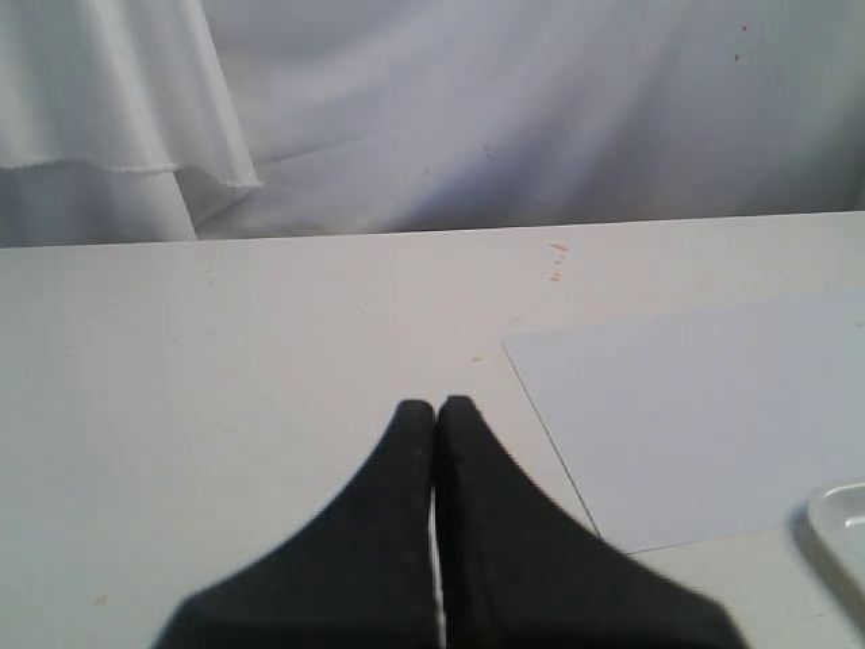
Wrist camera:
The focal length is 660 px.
fingers to the paper at (x=703, y=407) how far
[millimeters]

365 mm

